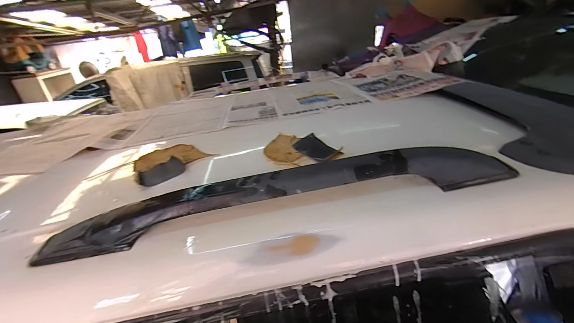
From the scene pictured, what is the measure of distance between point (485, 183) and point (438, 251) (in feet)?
0.52

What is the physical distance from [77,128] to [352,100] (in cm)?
116.7

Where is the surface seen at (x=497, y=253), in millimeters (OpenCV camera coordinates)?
(341, 148, 427)

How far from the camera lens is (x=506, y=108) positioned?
610 mm

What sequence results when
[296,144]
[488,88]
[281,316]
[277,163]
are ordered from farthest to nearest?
1. [488,88]
2. [296,144]
3. [277,163]
4. [281,316]

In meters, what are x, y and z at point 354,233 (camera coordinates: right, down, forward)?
(0.109, 0.117, 0.429)

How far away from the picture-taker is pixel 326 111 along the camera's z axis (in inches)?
32.18

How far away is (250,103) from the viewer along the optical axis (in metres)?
1.05

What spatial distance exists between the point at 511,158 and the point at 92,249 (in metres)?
0.77

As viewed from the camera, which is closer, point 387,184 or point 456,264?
point 456,264

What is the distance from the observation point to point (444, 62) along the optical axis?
43.66 inches

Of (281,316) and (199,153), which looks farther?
(199,153)

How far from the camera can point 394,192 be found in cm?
48.7

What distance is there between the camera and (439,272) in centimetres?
41.7

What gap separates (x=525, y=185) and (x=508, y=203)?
0.05 m

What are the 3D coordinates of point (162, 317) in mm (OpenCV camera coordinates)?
(-189, 237, 401)

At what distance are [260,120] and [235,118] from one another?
94 mm

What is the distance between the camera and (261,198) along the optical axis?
44.5 cm

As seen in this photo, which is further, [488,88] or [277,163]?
[488,88]

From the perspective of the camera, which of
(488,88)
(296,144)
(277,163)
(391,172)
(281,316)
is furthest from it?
(488,88)

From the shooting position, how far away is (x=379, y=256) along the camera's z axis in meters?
0.42

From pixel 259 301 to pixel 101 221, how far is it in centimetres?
29.4

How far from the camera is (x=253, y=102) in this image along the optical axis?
1055 mm
